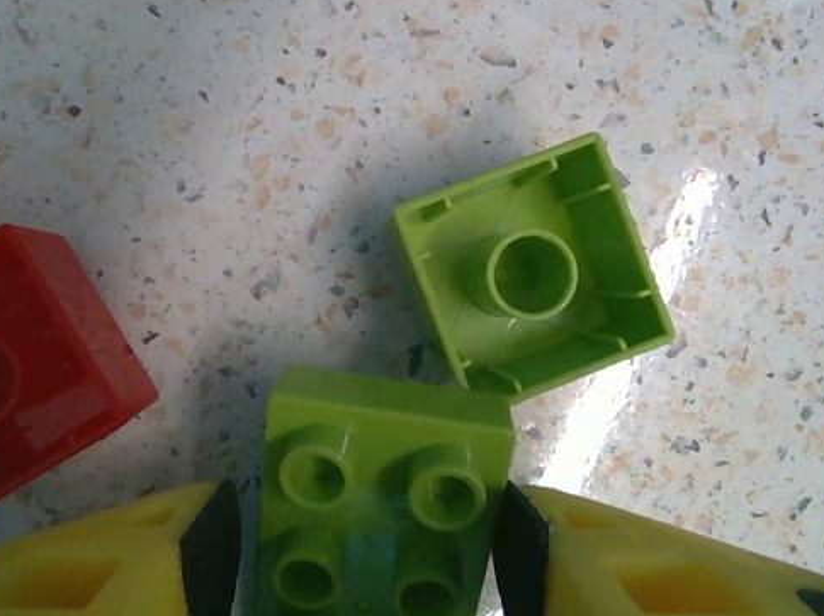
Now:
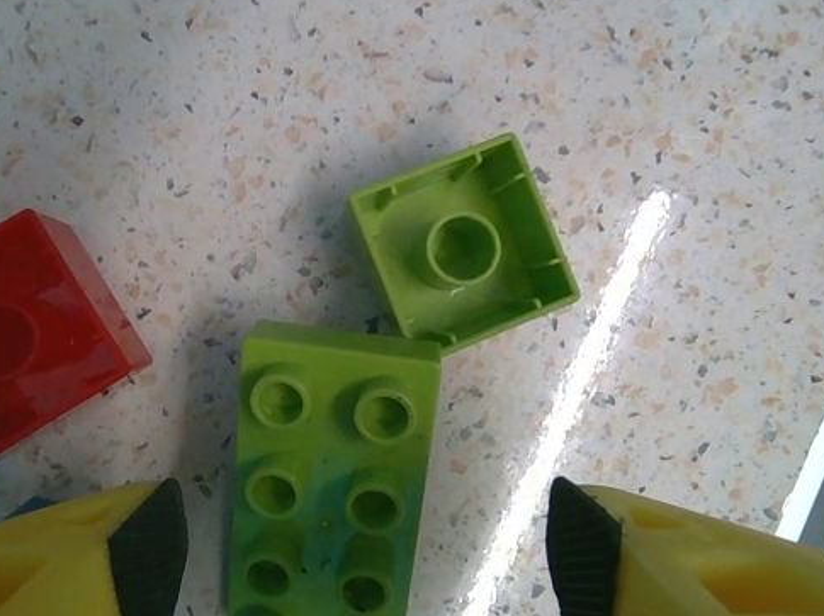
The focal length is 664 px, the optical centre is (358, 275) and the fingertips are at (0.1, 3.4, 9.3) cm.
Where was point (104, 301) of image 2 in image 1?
[103, 324]
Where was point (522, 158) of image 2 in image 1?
[608, 166]
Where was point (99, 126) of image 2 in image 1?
[99, 117]
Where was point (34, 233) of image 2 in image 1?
[13, 254]
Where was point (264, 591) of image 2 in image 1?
out of view
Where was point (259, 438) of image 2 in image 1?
[289, 513]
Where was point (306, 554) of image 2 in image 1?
out of view
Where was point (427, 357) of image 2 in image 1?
[488, 416]
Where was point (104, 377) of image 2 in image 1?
[96, 427]
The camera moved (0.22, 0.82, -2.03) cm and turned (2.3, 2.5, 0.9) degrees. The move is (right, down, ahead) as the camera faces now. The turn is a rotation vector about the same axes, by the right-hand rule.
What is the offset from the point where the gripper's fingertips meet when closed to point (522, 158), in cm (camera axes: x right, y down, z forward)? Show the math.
Same point in image 1: (608, 166)
Lens distortion: small
Corrected for the turn = (608, 166) rotated by (-2.3, -2.5, -0.9) degrees = (573, 191)
Parallax in x = 573 - 522 = 51 px
Pixels from centre = 573 - 358 = 215 px
Depth = (focal length × move right - pixels from centre × move ahead) / parallax = (664 × 0.22 - 215 × (-2.03)) / 51 = (146.08 - (-436.45)) / 51 = 582.53 / 51 = 11.4 cm
Right of the camera = (x - centre x) × depth / focal length = (522 - 358) × 11.4 / 664 = 2.8 cm
Down from the camera = (y - centre y) × depth / focal length = (158 - 275) × 11.4 / 664 = -2.0 cm
Offset = (right, down, depth) - fingertips = (2.8, -2.0, 11.4) - (0.1, 3.4, 9.3) = (2.7, -5.4, 2.1) cm
Would closing now pinch that exact spot? no
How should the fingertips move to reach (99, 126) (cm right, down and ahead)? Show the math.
Same point in image 1: (99, 117)
Lens distortion: small
Corrected for the turn = (99, 117) rotated by (-2.3, -2.5, -0.9) degrees = (65, 147)
Parallax in x = 65 - 99 = -34 px
Pixels from centre = 65 - 358 = -293 px
Depth = (focal length × move right - pixels from centre × move ahead) / parallax = (664 × 0.22 - (-293) × (-2.03)) / (-34) = (146.08 - 594.79) / (-34) = -448.71 / (-34) = 13.2 cm
Right of the camera = (x - centre x) × depth / focal length = (99 - 358) × 13.2 / 664 = -5.1 cm
Down from the camera = (y - centre y) × depth / focal length = (126 - 275) × 13.2 / 664 = -3.0 cm
Offset = (right, down, depth) - fingertips = (-5.1, -3.0, 13.2) - (0.1, 3.4, 9.3) = (-5.2, -6.4, 3.9) cm
Would closing now pinch that exact spot? no
